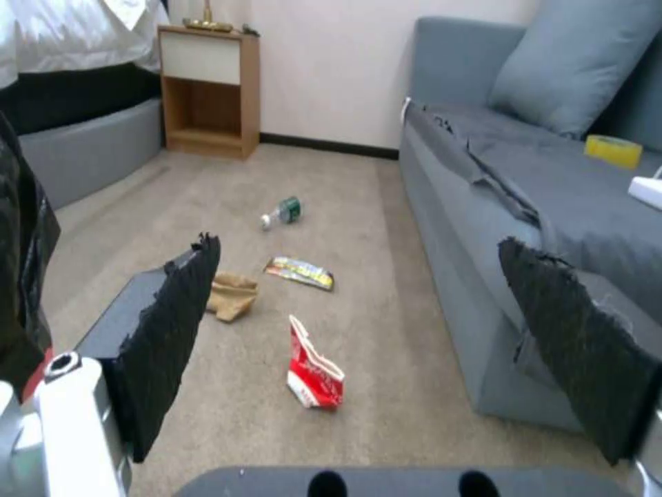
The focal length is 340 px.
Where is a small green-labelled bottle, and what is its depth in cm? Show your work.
Pixel: (281, 212)
Edge pixels: (260, 220), (300, 207)
Size in pixels = sqrt((300 - 260)^2 + (220 - 207)^2) = 42 px
True size: about 15.0 cm
Distance = focal length * true size / size in pixels = 340 * 15.0 / 42 = 121.4 cm
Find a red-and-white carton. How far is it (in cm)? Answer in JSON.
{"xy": [314, 373], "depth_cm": 65.5}
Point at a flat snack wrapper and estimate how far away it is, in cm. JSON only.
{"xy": [300, 270], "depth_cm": 96.0}
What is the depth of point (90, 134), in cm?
120.0
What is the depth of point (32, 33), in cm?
95.4
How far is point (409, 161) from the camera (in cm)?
141.2
